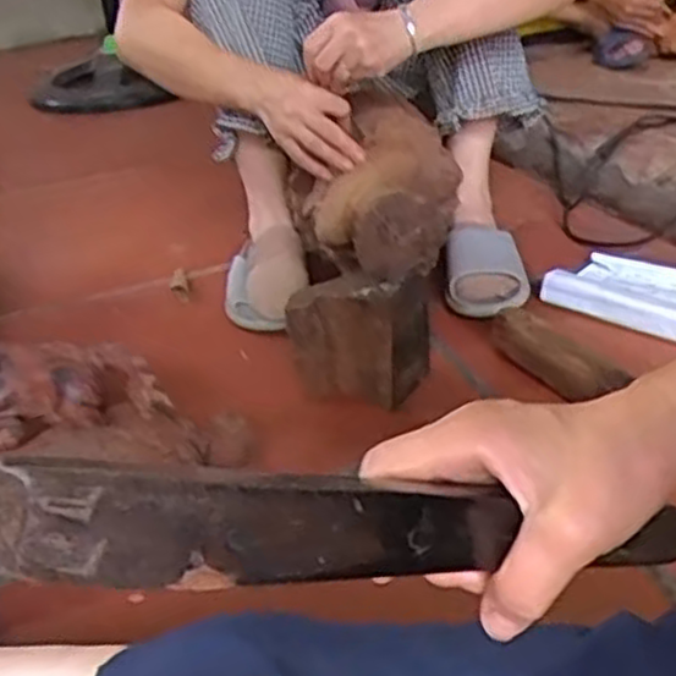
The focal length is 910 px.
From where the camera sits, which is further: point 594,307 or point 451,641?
point 594,307

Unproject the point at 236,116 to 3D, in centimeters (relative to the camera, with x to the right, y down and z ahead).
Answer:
(-12.1, -26.4, 107.7)

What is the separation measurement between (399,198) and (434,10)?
0.24 m

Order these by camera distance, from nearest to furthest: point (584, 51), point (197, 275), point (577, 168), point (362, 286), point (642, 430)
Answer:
point (642, 430), point (362, 286), point (197, 275), point (577, 168), point (584, 51)

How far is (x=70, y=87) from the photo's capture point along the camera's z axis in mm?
2152

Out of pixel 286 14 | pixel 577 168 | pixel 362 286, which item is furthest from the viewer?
pixel 577 168

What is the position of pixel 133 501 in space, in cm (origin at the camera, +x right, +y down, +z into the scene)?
(-5.3, 4.2, 23.6)

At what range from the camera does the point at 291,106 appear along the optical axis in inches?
38.96

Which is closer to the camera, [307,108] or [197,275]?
[307,108]

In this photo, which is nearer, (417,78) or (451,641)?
(451,641)

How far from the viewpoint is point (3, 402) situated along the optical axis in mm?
765

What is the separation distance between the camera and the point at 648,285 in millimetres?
1130

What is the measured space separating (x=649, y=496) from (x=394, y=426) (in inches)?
23.16

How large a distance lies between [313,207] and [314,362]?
0.750 ft

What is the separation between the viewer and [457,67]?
1.08m

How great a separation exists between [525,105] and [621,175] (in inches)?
10.03

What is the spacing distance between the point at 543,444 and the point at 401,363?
0.59 metres

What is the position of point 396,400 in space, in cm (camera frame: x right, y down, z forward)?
(6.0, 6.4, 93.4)

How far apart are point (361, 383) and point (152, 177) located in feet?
2.94

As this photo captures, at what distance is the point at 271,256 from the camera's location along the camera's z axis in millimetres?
1116

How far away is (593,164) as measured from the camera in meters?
1.37

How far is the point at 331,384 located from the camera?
971 millimetres

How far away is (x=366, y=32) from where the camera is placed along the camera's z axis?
0.93 metres
